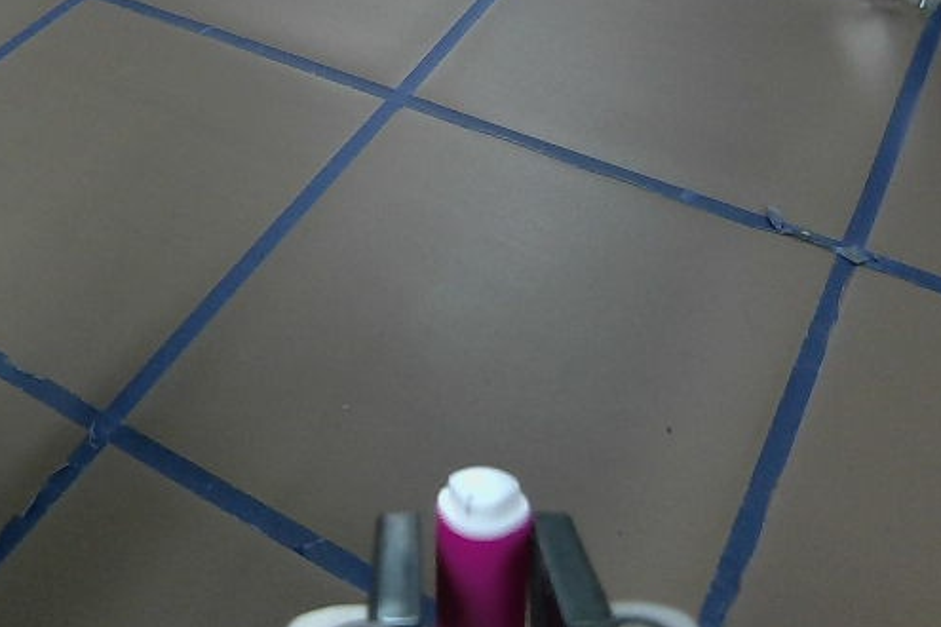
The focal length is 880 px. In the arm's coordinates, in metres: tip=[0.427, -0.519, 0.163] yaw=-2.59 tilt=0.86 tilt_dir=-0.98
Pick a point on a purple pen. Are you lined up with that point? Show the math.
Purple pen: at (485, 523)
Where the gripper would land, going straight down: (473, 573)
Error right in the picture ~ 0.002 m
Error up in the picture ~ -0.002 m
Picture right, in the arm's axes = (cos(yaw), sin(yaw)) = (cos(-2.59), sin(-2.59)) = (-0.852, -0.524)
Picture up, in the arm's axes = (-sin(yaw), cos(yaw)) = (0.524, -0.852)
Move = error right * picture right + error up * picture up = 0.002 * (-0.852, -0.524) + (-0.002) * (0.524, -0.852) = (-0.003, 0.001) m
Target = tip + move = (0.427, -0.519) + (-0.003, 0.001) = (0.424, -0.518) m
Length of the move = sqrt((-0.003)**2 + 0.001**2) = 0.003 m
Lined up (within 0.02 m)? 0.003 < 0.02, so yes
